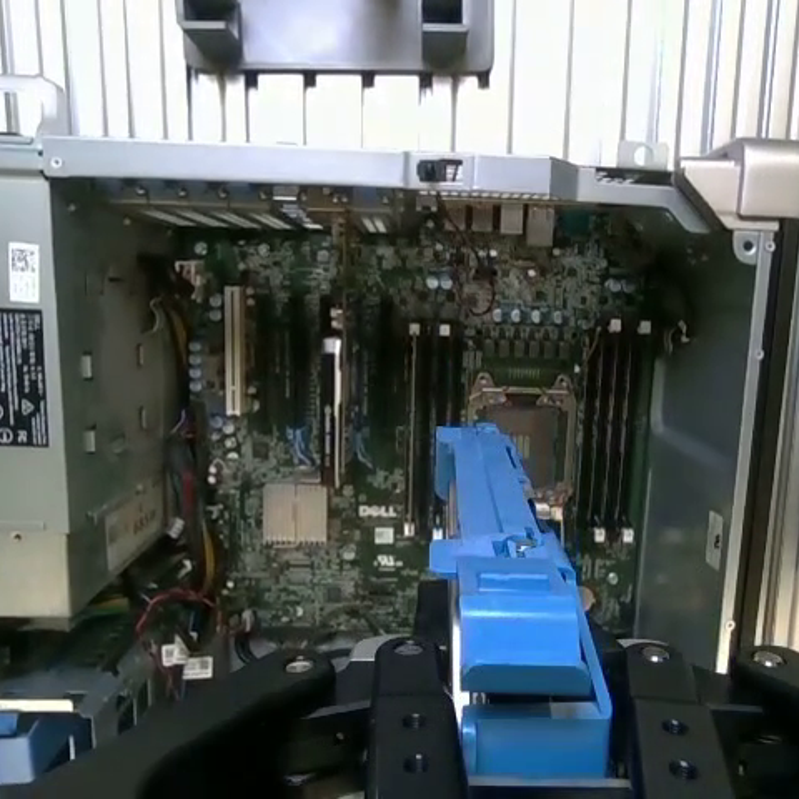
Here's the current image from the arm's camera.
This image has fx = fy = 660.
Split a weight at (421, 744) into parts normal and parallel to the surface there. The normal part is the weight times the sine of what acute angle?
about 3 deg
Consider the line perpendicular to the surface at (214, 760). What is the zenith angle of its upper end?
about 54 deg
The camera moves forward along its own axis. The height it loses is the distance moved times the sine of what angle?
about 87 deg
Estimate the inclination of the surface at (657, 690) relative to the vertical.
about 1 deg
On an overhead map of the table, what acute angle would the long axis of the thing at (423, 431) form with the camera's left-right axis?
about 89 deg
